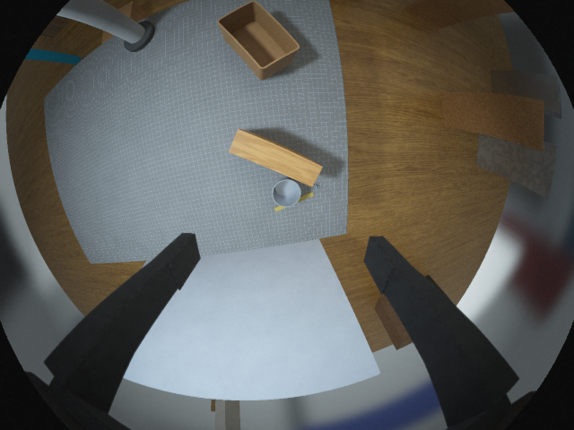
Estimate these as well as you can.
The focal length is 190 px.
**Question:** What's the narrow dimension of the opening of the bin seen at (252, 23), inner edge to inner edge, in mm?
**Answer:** 81

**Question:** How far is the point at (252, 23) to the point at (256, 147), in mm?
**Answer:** 321

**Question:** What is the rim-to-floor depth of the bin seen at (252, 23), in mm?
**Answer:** 83

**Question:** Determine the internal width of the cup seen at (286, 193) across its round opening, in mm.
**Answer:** 59

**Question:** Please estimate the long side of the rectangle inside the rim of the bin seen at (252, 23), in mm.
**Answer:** 143

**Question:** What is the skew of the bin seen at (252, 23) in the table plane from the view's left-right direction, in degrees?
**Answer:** 54

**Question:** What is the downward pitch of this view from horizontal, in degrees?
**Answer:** 64

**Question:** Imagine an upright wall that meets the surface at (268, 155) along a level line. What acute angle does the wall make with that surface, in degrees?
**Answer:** 90

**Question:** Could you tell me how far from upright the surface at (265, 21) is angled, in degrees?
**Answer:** 0

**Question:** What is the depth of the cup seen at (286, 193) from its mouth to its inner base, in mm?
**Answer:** 45

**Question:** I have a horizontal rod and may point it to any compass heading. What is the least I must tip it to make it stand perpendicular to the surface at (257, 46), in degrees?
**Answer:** 90

